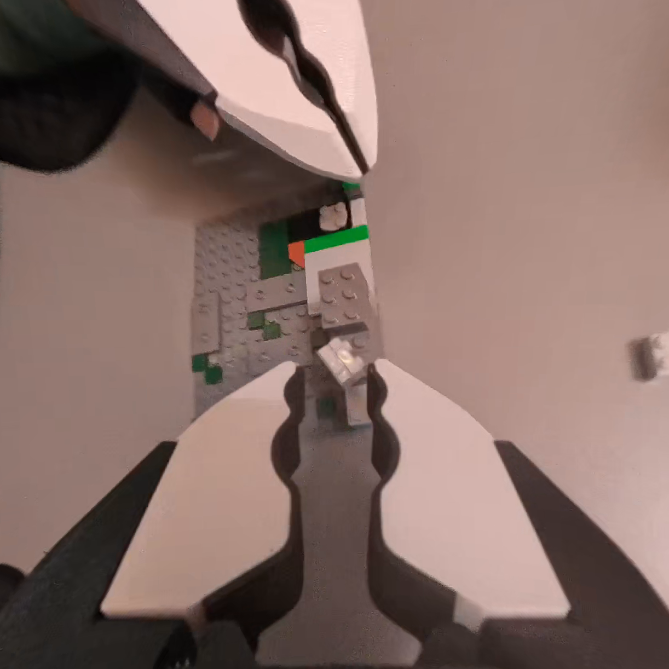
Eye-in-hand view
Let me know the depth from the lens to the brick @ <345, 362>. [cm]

15.9cm

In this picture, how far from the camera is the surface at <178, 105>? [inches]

8.5in

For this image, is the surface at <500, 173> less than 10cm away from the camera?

No

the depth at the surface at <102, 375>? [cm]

24.3cm

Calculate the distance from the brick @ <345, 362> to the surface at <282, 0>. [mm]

121mm

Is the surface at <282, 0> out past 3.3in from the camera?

Yes

